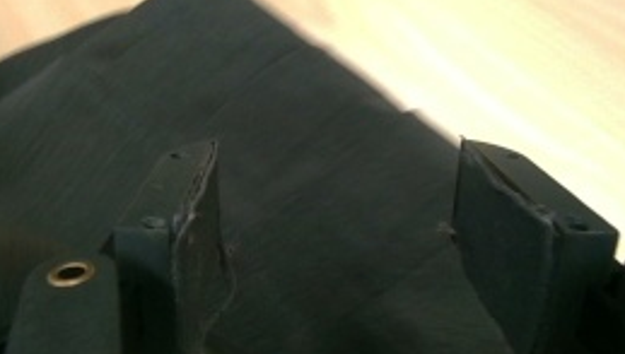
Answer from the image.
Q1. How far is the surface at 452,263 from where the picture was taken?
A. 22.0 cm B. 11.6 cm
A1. A

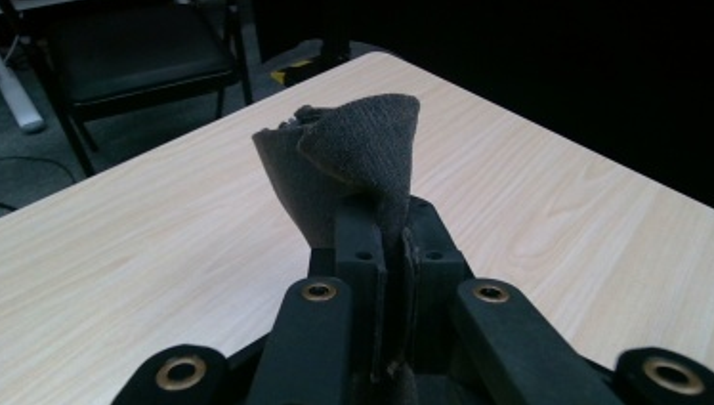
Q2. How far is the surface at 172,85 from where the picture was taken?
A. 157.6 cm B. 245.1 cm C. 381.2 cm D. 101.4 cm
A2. D

